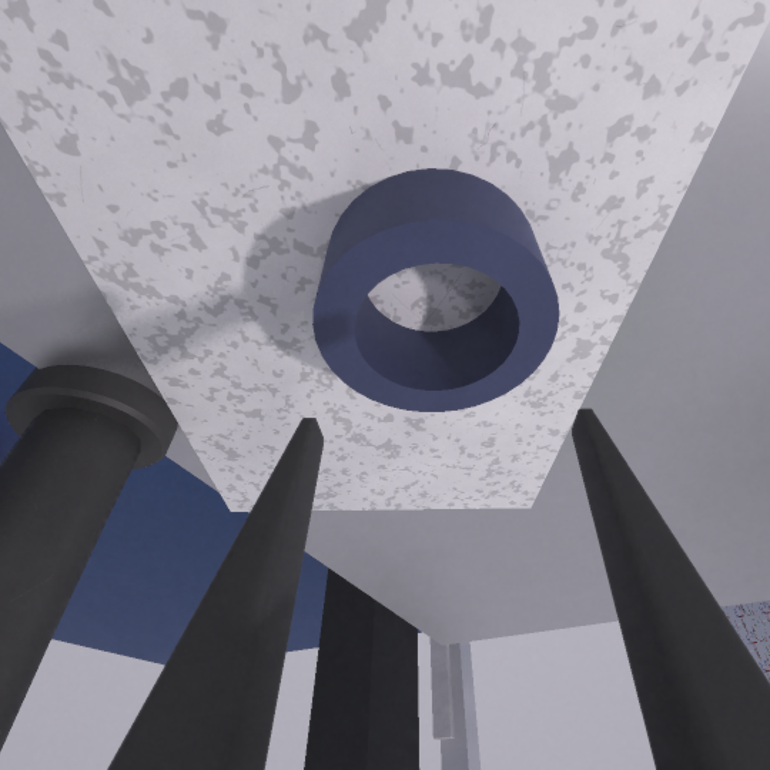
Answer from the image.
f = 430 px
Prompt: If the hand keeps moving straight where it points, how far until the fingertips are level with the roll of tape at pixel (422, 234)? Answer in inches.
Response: 3.0 inches

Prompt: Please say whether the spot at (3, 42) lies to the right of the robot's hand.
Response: nope

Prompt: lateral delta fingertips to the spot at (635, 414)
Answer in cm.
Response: right 15.0 centimeters

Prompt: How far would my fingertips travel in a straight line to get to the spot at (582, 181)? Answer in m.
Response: 0.145 meters

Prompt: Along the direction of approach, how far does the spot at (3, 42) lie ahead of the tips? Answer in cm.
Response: 12.1 centimeters

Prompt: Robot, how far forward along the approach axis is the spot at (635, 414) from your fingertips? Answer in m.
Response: 0.131 meters

